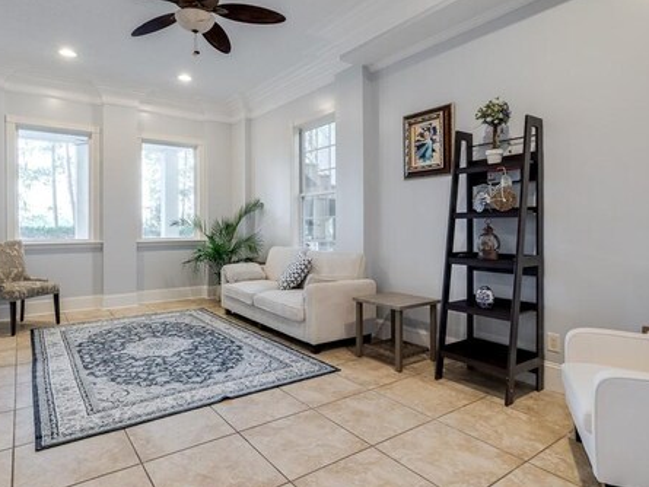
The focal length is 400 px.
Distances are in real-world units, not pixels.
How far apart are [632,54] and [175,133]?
4.84m

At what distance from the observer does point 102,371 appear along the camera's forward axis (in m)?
2.72

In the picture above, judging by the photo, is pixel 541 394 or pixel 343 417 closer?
pixel 343 417

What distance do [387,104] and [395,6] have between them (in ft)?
2.91

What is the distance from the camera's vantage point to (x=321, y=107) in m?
4.50

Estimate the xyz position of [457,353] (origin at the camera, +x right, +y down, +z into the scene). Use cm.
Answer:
(86, 72, 278)

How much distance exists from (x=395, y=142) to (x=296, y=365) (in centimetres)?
213

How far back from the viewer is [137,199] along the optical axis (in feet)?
16.3

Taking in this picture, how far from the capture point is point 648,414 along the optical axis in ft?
4.78

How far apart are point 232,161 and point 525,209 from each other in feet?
14.4

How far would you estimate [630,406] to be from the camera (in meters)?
1.47

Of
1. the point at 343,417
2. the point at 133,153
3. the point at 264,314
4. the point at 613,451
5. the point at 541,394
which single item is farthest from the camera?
the point at 133,153

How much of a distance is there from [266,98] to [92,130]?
2.21 meters

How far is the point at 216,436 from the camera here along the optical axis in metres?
1.98

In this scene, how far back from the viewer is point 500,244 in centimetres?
297

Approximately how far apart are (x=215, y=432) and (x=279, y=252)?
2.88 meters

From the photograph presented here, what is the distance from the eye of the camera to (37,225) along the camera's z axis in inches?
175

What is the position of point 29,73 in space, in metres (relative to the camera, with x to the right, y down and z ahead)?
(-3.31, -1.90, 4.15)

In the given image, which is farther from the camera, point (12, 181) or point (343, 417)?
point (12, 181)

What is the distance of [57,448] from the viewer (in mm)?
1785

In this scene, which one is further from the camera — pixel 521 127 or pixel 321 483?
pixel 521 127

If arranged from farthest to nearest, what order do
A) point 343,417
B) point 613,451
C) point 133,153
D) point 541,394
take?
1. point 133,153
2. point 541,394
3. point 343,417
4. point 613,451

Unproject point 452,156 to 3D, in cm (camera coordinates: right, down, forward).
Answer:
(96, -67, 319)
